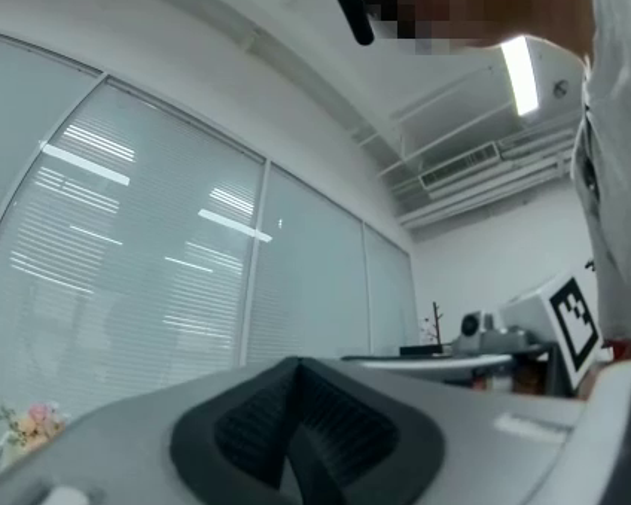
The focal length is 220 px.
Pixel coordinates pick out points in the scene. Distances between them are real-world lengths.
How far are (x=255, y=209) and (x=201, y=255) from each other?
1.548 ft

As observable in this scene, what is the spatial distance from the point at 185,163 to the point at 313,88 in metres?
1.822

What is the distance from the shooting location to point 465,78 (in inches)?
70.33

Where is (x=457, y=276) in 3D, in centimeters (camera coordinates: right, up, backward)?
(182.2, -30.3, -267.9)

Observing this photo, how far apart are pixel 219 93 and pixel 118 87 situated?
2.328 feet

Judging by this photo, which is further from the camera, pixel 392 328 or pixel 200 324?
pixel 392 328

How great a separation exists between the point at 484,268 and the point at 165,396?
3.263m

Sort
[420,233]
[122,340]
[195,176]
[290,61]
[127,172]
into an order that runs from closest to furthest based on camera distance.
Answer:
[122,340] → [127,172] → [195,176] → [290,61] → [420,233]

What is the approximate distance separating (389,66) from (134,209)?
2492mm

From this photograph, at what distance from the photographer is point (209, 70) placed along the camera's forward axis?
4.319 ft

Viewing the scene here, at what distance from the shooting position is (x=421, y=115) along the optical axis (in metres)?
2.271

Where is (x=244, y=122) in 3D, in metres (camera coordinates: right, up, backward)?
(-0.498, 0.956, -1.451)

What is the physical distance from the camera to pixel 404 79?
6.334 feet

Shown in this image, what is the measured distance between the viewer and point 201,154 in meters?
1.160

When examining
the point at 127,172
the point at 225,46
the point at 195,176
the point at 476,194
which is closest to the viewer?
the point at 127,172

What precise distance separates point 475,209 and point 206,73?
11.328 ft

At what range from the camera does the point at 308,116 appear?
83.10 inches

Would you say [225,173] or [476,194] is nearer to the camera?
[225,173]

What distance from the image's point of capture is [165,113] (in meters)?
1.036

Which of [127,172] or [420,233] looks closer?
[127,172]

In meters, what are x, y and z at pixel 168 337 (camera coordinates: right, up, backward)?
(-0.624, -0.374, -0.811)

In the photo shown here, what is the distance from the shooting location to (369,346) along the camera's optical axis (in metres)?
1.834

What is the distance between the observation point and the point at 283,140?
1.711m
